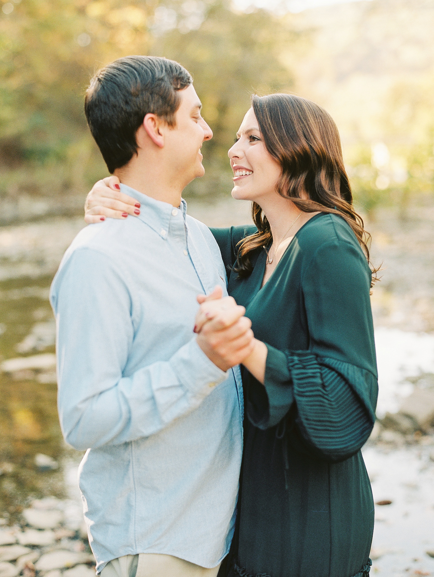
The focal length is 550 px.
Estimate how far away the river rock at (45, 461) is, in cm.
447.7
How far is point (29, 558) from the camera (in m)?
3.287
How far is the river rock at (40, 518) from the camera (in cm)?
371.9
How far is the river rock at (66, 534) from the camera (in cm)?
353.9
